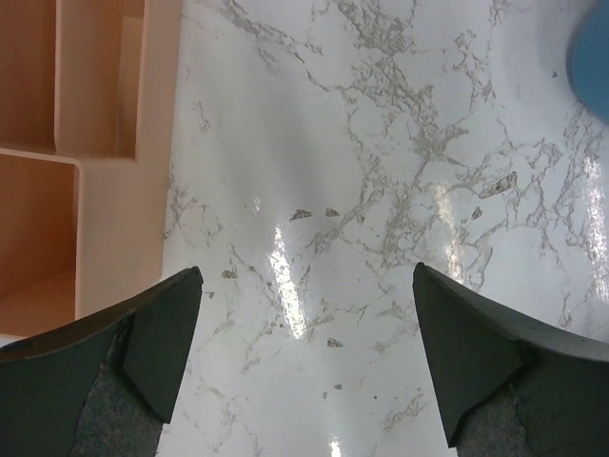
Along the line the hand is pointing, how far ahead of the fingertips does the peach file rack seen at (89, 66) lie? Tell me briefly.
4.1 in more.

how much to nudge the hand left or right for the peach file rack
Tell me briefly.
Should be 4.3 in to the left.

